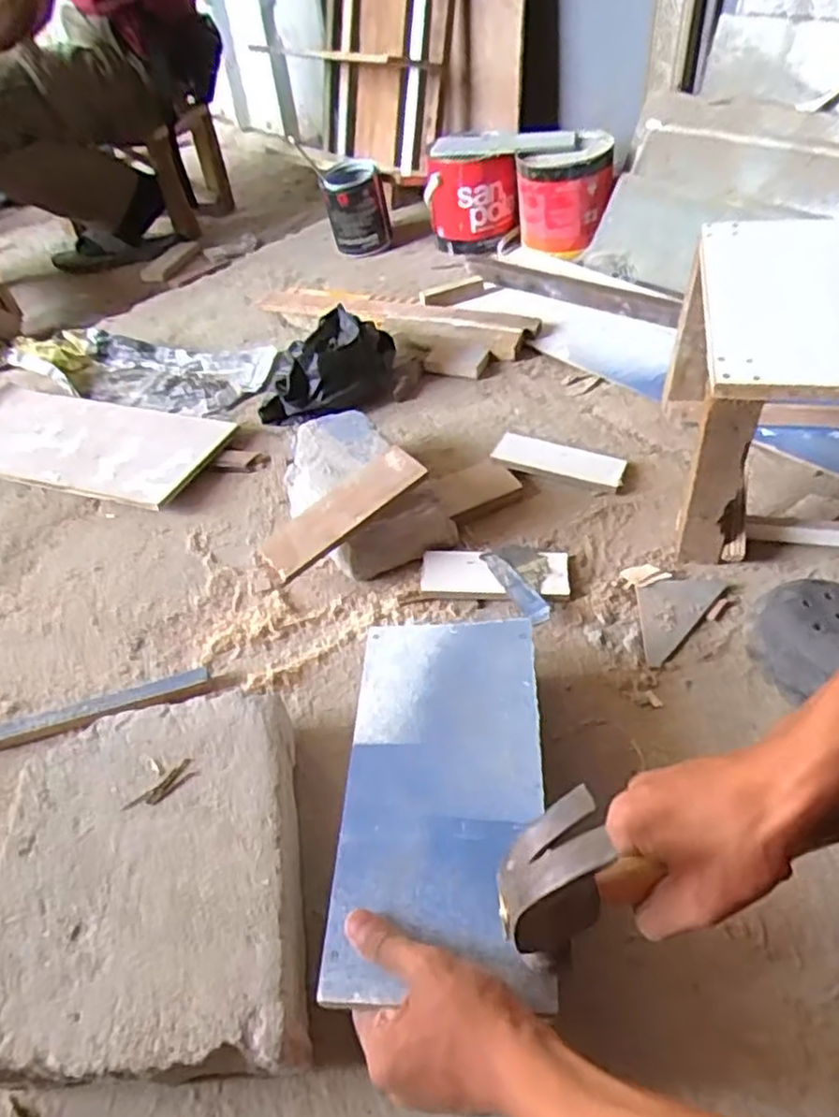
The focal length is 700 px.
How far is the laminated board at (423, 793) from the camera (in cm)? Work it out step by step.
Edges: (398, 624), (396, 1005)
Physical size ≈ 26.4 cm
Apparent size = √((398 − 396)² + (1005 − 624)²) = 381 px
Distance from the camera = focal length × physical size / apparent size = 700 × 26.4 / 381 = 48.5 cm
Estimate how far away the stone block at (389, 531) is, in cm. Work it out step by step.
Edges: (300, 425), (414, 561)
Physical size ≈ 19.4 cm
Apparent size = √((414 − 300)² + (561 − 425)²) = 177 px
Distance from the camera = focal length × physical size / apparent size = 700 × 19.4 / 177 = 76.7 cm
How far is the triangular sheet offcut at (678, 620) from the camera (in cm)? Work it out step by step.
Edges: (635, 591), (727, 591)
Physical size ≈ 8.7 cm
Apparent size = 727 − 635 = 92 px
Distance from the camera = focal length × physical size / apparent size = 700 × 8.7 / 92 = 66.2 cm
